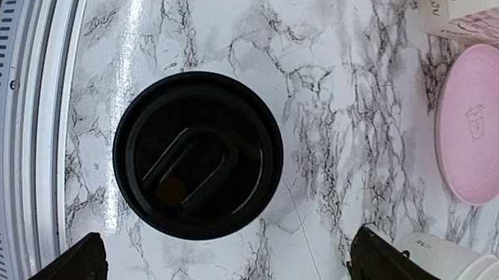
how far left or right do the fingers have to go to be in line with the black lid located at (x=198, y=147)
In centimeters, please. left: 1.4 centimeters
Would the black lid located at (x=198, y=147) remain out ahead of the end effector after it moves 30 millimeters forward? yep
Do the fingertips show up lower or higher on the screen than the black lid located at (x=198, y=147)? lower
